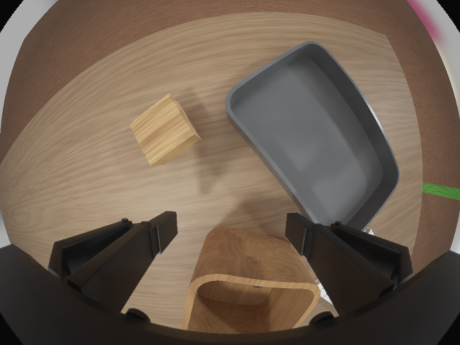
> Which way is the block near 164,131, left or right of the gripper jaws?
left
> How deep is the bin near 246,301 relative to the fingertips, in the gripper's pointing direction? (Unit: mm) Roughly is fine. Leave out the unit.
54
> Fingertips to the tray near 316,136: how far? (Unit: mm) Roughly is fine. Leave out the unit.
132
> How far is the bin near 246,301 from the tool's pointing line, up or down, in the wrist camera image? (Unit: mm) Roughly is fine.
141 down
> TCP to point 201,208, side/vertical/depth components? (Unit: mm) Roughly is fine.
33 left / 0 up / 50 forward
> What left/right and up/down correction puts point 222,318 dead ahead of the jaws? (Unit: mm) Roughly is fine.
11 left / 142 down
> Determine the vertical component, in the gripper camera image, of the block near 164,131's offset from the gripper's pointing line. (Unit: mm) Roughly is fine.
78 up
